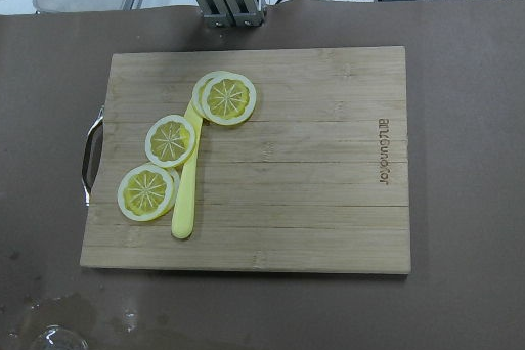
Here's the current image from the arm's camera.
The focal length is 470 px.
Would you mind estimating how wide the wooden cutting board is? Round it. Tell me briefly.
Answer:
It's about 0.32 metres across.
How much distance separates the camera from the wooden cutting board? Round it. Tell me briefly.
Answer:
That's 0.47 metres.
